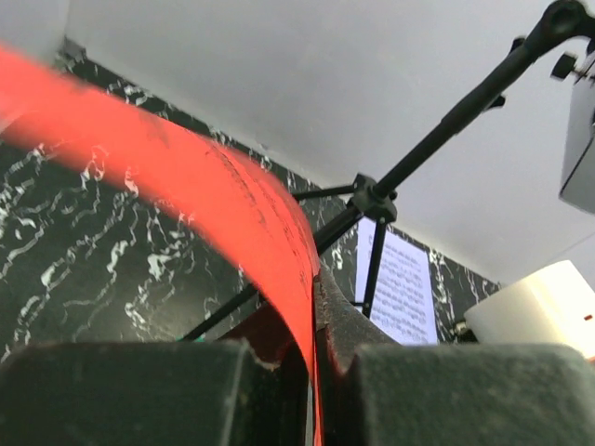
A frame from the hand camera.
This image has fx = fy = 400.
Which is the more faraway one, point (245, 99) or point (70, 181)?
It would be point (245, 99).
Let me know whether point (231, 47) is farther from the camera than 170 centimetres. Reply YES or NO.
NO
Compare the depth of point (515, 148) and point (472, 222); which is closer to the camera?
Should be point (515, 148).
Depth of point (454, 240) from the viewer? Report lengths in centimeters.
About 100.3 centimetres from the camera.
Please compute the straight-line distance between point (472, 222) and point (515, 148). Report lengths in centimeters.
Best guess: 21.4 centimetres.
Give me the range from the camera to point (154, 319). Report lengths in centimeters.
Close to 52.6 centimetres.
